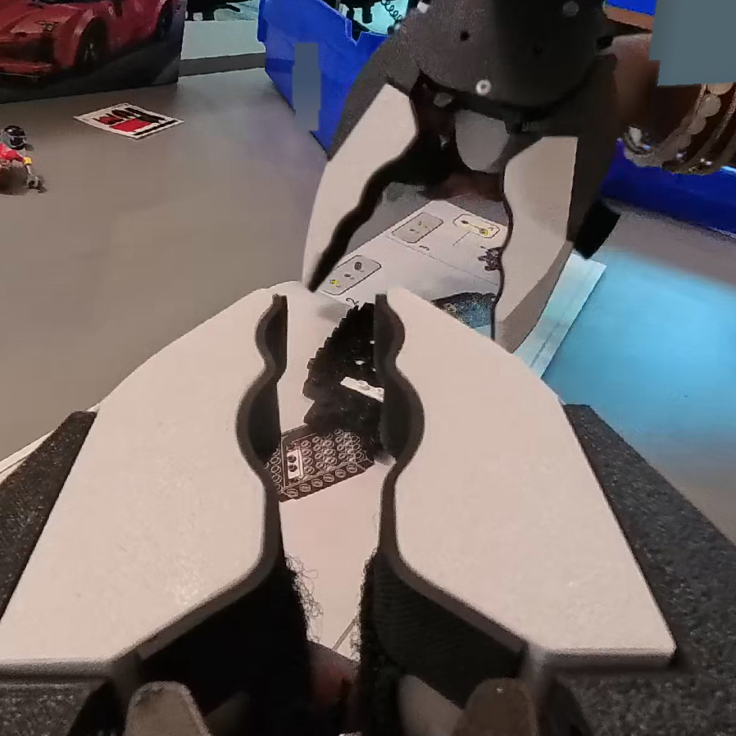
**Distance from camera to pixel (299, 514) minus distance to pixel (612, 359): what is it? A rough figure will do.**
-13 cm

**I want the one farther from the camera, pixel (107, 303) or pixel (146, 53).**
pixel (146, 53)

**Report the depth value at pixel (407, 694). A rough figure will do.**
18 cm

